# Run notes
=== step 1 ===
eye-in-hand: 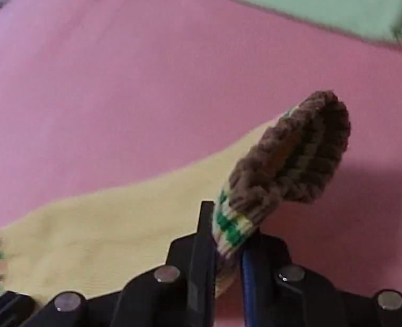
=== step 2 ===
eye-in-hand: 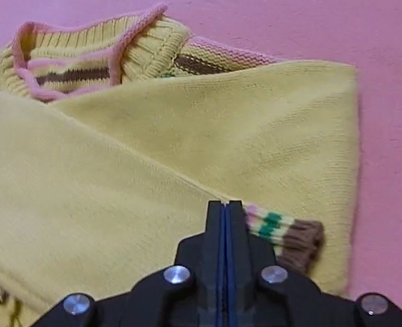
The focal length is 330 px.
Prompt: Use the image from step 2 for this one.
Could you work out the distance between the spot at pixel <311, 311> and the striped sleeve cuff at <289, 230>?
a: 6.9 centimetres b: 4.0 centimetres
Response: b: 4.0 centimetres

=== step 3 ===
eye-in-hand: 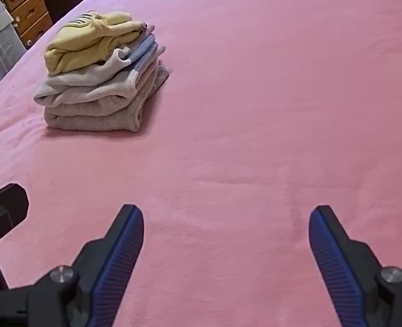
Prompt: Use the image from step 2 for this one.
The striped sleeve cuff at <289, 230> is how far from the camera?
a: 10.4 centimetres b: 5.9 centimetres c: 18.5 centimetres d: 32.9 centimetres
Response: a: 10.4 centimetres

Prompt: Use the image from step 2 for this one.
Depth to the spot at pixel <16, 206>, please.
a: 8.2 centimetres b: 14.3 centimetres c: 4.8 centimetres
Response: b: 14.3 centimetres

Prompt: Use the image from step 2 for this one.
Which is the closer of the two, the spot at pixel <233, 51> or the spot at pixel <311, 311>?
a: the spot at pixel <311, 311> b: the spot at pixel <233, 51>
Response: a: the spot at pixel <311, 311>

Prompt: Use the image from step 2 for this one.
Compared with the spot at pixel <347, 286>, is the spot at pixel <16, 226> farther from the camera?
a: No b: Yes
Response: b: Yes

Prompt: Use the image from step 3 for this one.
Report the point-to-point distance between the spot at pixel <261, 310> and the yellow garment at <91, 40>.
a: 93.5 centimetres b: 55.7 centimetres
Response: b: 55.7 centimetres

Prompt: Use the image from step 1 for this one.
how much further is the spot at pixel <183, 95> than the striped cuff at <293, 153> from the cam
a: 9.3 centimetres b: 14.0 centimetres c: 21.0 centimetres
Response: b: 14.0 centimetres

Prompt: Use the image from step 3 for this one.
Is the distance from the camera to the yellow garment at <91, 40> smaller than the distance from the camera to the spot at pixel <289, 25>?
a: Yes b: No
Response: a: Yes

